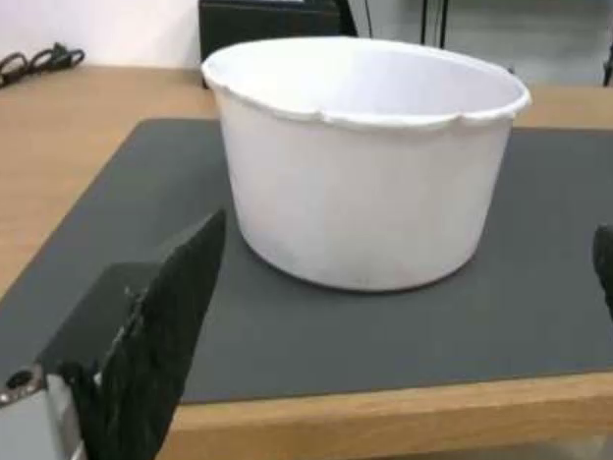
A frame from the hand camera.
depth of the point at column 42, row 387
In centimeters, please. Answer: 8cm
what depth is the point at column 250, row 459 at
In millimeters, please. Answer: 256mm
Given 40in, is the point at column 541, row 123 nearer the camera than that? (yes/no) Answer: Yes
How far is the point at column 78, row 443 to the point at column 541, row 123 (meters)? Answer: 0.70m
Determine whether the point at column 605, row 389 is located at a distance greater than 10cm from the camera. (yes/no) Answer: Yes
